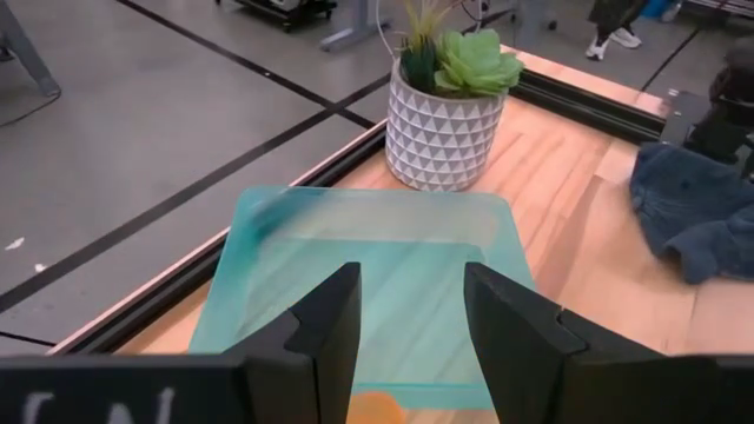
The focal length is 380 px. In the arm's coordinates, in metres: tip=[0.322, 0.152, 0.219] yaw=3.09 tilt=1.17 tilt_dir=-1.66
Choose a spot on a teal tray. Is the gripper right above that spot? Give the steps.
Teal tray: at (377, 252)
Spot straight below the gripper: below the image
Error right in the image ~ 0.002 m
Error up in the image ~ 0.198 m
Image right, in the arm's axes = (cos(yaw), sin(yaw)) = (cos(3.09), sin(3.09)) = (-0.999, 0.052)
Image up, in the arm's axes = (-sin(yaw), cos(yaw)) = (-0.052, -0.999)
Move = error right * image right + error up * image up = 0.002 * (-0.999, 0.052) + 0.198 * (-0.052, -0.999) = (-0.012, -0.198) m
Target = tip + move = (0.322, 0.152) + (-0.012, -0.198) = (0.310, -0.046) m
Length of the move = sqrt((-0.012)**2 + (-0.198)**2) = 0.198 m
Lined up (within 0.02 m)? 0.198 >= 0.02, so no
